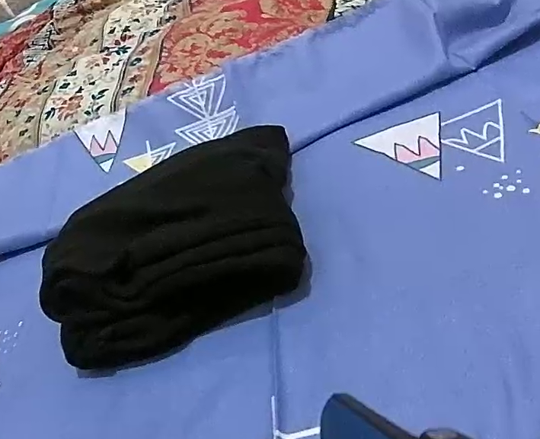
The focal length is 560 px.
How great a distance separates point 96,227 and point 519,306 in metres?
0.31

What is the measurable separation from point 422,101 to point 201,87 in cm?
24.6

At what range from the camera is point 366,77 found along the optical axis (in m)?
0.56

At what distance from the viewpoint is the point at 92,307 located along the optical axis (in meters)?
0.39

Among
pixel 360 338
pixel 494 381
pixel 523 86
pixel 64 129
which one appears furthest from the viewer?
pixel 64 129

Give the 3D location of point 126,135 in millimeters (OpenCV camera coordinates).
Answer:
(-166, -100, 649)

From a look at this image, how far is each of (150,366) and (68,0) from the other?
0.95 metres

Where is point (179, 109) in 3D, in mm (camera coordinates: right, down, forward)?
(-100, -125, 632)

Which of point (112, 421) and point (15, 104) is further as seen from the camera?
point (15, 104)

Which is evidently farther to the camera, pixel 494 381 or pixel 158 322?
pixel 158 322

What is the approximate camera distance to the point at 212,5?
2.327 ft

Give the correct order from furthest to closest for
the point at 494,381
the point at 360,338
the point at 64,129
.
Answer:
the point at 64,129
the point at 360,338
the point at 494,381

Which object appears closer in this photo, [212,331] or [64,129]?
[212,331]

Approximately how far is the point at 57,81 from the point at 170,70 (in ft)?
0.64

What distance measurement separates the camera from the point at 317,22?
0.63 meters

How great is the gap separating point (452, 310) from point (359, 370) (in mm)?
67

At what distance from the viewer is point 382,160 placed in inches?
19.04

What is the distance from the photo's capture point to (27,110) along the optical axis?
73.5 cm

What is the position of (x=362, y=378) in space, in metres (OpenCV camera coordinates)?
(0.056, 0.089, 0.317)

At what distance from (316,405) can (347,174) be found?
0.745ft

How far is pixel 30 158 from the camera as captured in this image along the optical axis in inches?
27.07

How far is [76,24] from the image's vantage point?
1035 mm

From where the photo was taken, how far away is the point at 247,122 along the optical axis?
596 millimetres
